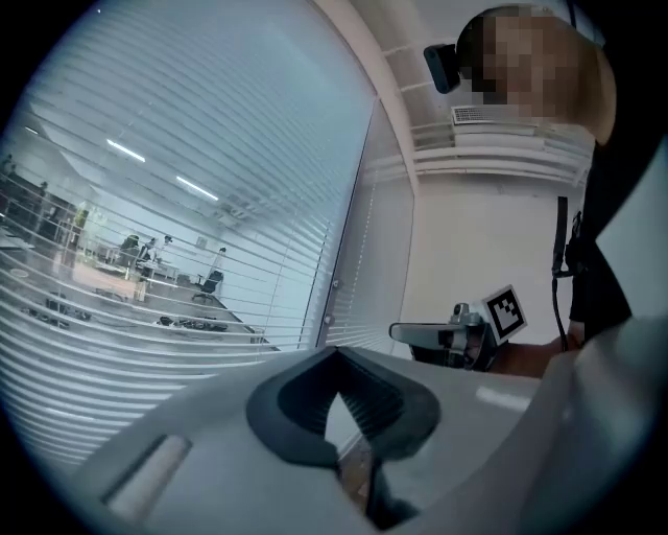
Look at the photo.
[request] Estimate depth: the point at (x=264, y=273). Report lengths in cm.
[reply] That's 31.6cm.
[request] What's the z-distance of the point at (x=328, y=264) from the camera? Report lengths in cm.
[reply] 49.0cm, roughly.
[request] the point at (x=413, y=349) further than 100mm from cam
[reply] yes
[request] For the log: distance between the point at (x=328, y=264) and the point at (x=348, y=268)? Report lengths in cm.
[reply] Straight line: 12.1cm.
